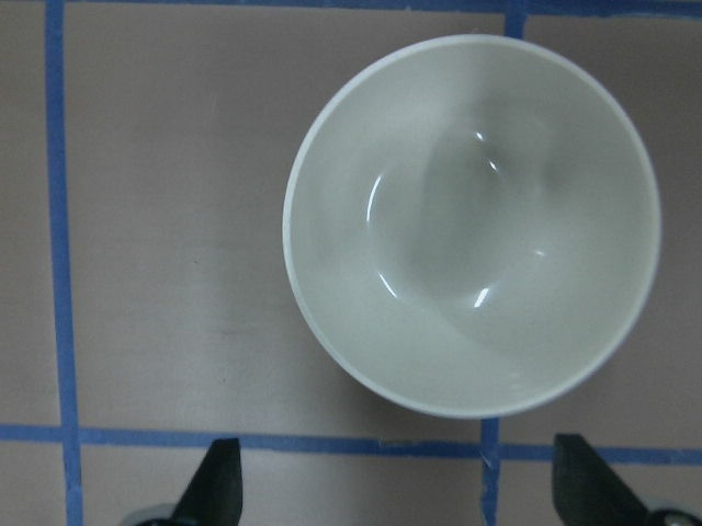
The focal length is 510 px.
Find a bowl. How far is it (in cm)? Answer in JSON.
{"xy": [472, 210], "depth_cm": 27.1}
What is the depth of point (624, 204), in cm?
22.0
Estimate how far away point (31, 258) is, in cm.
27.7
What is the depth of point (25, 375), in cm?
28.6
